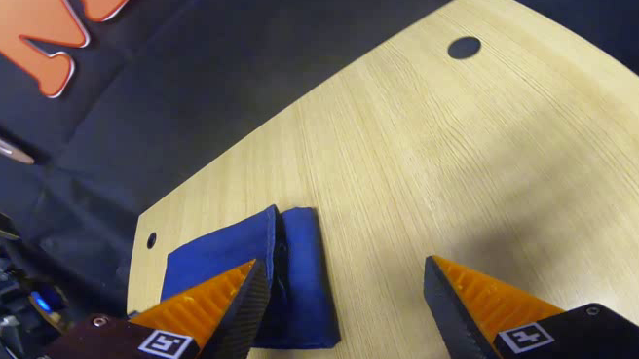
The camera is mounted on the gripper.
Prompt: Range to the spot at pixel (346, 147)? Roughly is fine.
Response: 485 mm

Prompt: need distance the spot at pixel (346, 147) to the spot at pixel (163, 340)
Roughly is fine.
Response: 433 mm

Prompt: How far is the spot at pixel (355, 250) from where the picture was taken? Roughly is fine.
Response: 389 mm

Prompt: what depth is the spot at pixel (331, 120) at
Roughly is fine.
Response: 534 mm

